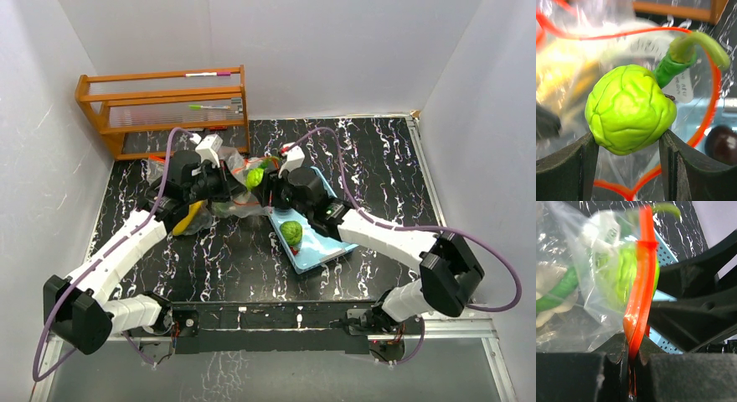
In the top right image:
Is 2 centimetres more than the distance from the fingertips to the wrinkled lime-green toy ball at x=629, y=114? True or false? False
